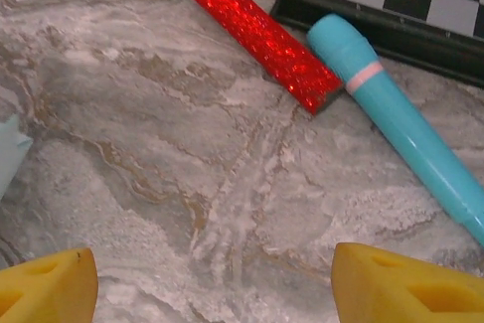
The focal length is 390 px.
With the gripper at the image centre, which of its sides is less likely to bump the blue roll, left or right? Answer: left
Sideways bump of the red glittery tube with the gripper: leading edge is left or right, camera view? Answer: right
